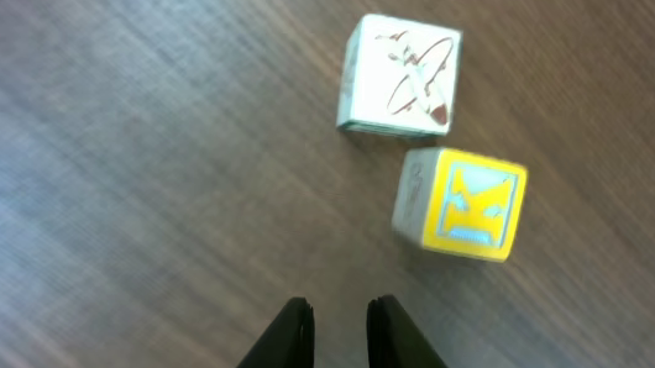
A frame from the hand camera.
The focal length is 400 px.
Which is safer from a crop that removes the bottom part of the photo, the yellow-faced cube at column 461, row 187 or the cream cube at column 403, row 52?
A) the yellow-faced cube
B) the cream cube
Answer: B) the cream cube
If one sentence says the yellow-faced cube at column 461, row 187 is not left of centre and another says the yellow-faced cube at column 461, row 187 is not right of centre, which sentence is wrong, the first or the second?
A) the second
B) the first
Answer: A) the second
